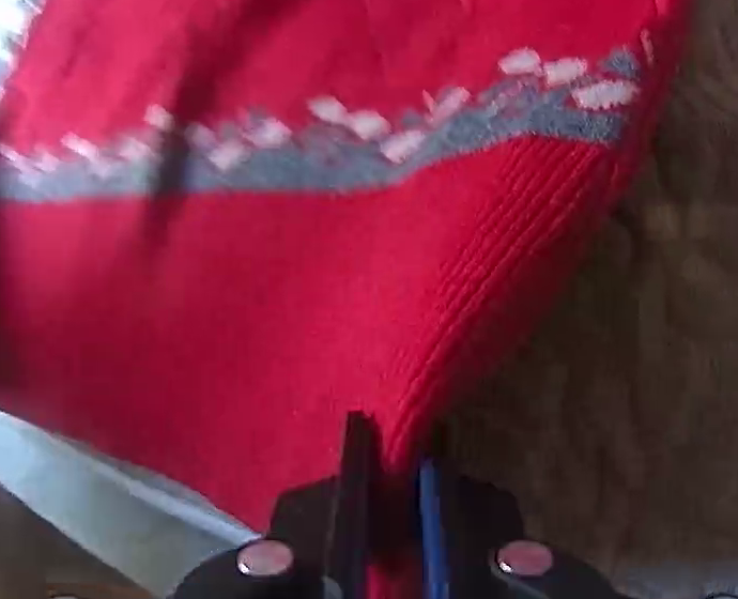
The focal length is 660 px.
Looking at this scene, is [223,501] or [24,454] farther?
[24,454]

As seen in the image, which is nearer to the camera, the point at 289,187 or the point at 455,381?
the point at 455,381

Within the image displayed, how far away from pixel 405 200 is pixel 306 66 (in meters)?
0.076

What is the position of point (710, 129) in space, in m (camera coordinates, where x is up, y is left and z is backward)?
(0.044, -0.090, -0.153)

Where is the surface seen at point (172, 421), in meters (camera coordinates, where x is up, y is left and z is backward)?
(-0.045, 0.072, -0.232)

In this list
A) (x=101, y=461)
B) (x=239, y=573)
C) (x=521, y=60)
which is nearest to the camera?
(x=239, y=573)

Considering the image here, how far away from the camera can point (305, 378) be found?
204mm

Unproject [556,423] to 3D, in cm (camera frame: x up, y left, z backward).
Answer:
(-3.2, -4.8, -16.4)

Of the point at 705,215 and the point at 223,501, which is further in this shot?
the point at 223,501

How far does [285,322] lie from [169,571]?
125 mm

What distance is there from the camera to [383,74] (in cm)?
21.4

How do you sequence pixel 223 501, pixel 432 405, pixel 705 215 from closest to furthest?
1. pixel 432 405
2. pixel 705 215
3. pixel 223 501

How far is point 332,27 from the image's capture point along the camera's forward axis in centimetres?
23.1

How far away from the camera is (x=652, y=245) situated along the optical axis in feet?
0.517

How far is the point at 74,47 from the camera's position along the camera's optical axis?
333 mm

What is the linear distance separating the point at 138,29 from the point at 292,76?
12.4 cm

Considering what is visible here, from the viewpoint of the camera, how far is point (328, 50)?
22.9cm

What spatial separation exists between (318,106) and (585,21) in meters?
0.097

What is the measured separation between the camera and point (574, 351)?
165 mm

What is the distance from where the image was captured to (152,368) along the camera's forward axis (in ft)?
0.784

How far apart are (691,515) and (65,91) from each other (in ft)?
1.145

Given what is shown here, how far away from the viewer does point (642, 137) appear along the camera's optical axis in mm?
151

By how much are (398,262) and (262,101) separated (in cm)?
9.6
